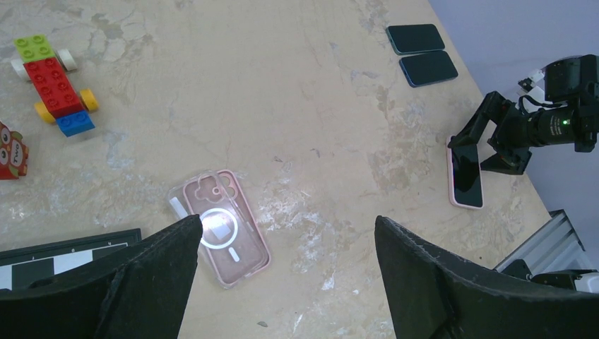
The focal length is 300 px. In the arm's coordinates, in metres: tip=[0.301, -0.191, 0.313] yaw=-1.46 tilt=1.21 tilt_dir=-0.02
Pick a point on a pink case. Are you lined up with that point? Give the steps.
Pink case: pixel (234, 248)
Spot straight below the gripper: (223, 260)
Gap right in the picture ≈ 0.012 m
Gap up in the picture ≈ 0.016 m
Picture right, in the arm's axes = (cos(yaw), sin(yaw)) = (cos(-1.46), sin(-1.46)) = (0.111, -0.994)
Picture up, in the arm's axes = (-sin(yaw), cos(yaw)) = (0.994, 0.111)
Move = gap right × picture right + gap up × picture up = 0.012 × (0.111, -0.994) + 0.016 × (0.994, 0.111) = (0.017, -0.010) m
Target = tip + move = (0.301, -0.191) + (0.017, -0.010) = (0.318, -0.201) m
Length of the move = √(0.017² + (-0.010)²) = 0.01972 m
Lined up (within 0.02 m)? 0.01972 < 0.02, so yes
